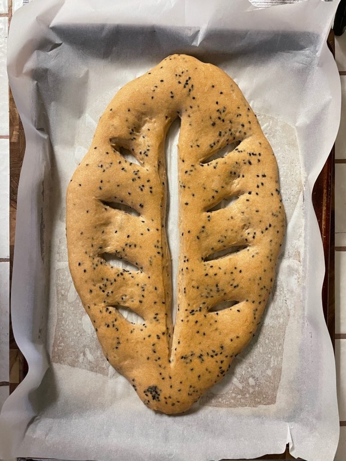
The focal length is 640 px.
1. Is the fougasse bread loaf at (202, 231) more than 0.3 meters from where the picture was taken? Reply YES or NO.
YES.
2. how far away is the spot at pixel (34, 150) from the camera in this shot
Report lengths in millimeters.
637
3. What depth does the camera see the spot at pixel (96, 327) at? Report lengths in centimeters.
63
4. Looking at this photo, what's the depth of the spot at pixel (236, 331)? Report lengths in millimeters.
626
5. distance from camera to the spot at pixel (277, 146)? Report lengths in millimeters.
652
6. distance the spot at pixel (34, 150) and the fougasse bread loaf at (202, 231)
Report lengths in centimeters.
19
